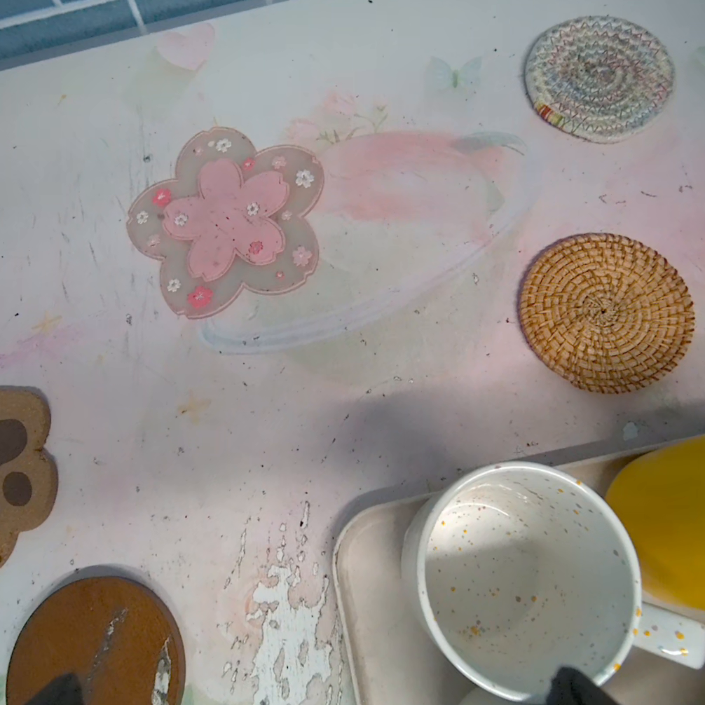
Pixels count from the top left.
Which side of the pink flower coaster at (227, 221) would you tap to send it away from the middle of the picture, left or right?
right

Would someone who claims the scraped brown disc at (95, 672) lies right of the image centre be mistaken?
yes

